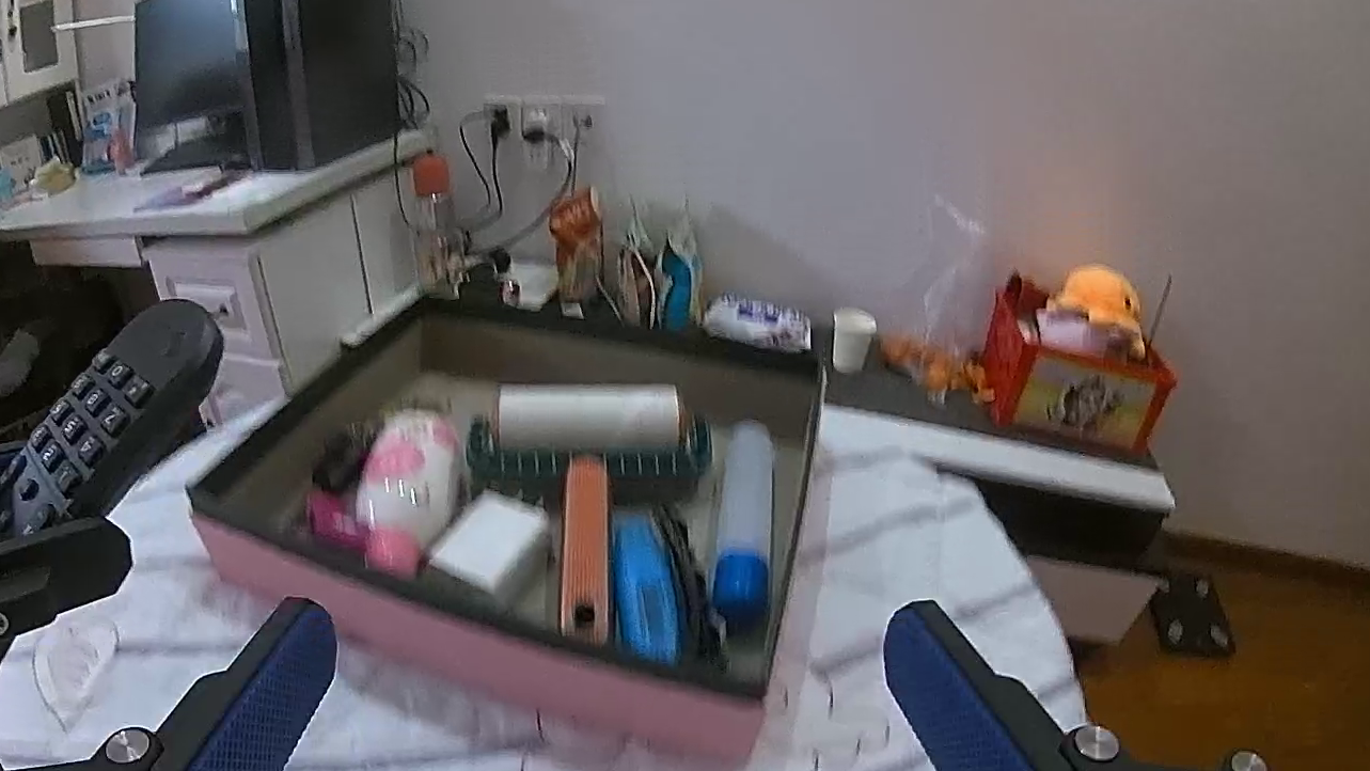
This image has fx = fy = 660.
Q: If the remote were nudged slightly to the left from the camera's view, would the remote and the orange plush toy end up closer together or further apart?
A: further apart
Q: If a flashlight at the orange bar were aimed straight at the orange plush toy, which way across the photo would its beam point, left or right?
A: right
Q: Which vertical edge of the picture, right or left, is nearest to the remote?
A: left
Q: If the photo is rotated 90 degrees clockwise, which ends up farther left: the white roll or the orange bar?
A: the orange bar
Q: Towing the white roll and the remote away from the lens together, is the white roll the trailing one?
A: no
